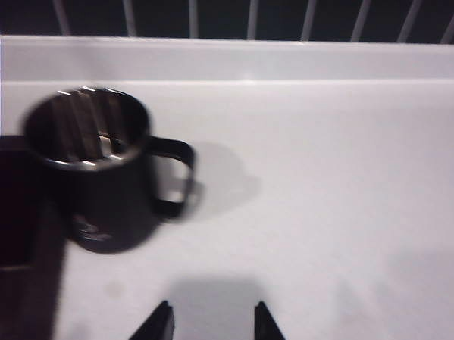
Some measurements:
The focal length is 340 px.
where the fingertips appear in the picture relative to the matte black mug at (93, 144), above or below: Below
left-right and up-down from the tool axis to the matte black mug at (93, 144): Left 12 centimetres / down 4 centimetres
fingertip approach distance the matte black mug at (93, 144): 20 centimetres
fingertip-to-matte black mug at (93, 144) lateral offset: Left 12 centimetres
